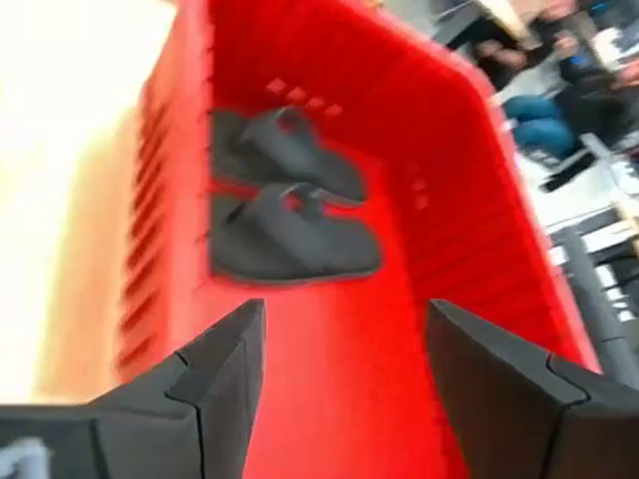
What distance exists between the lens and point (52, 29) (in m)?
0.465

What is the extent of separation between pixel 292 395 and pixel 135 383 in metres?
0.413

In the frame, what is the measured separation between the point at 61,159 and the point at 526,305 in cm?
51.7

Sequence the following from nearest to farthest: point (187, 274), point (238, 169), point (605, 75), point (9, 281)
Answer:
1. point (187, 274)
2. point (9, 281)
3. point (238, 169)
4. point (605, 75)

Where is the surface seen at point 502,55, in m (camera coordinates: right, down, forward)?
(1.318, -1.332, 3.148)

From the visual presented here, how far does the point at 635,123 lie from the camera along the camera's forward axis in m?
3.085

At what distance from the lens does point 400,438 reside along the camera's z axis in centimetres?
51.0

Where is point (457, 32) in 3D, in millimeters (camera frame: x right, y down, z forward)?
(1024, -1544, 3241)

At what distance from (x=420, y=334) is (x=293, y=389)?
0.745 feet

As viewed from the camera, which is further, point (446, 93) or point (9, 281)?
point (446, 93)

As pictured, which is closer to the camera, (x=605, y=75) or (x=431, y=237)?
(x=431, y=237)

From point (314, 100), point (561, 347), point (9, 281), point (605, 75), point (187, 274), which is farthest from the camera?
point (605, 75)

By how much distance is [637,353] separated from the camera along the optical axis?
2.306m

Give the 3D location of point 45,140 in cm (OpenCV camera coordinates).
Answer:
(-26.9, -9.7, 40.8)

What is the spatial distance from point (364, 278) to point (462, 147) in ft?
0.760

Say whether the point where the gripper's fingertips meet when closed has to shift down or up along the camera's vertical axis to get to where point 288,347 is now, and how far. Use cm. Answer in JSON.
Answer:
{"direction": "down", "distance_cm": 10.0}

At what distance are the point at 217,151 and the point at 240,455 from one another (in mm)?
468

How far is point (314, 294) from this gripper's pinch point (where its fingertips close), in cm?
42.3

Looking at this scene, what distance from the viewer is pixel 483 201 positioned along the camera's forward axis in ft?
1.851

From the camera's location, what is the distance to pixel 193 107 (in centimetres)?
27.8

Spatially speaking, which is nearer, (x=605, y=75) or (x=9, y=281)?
(x=9, y=281)

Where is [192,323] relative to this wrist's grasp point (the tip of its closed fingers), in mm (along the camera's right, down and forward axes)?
(-71, 24, 106)

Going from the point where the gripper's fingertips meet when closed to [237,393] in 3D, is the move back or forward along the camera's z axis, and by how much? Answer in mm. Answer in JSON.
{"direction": "back", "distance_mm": 33}

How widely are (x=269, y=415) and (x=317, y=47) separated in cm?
42.5

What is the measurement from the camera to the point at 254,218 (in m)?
0.473

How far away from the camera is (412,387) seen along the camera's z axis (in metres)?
0.556

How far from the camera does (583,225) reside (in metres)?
2.540
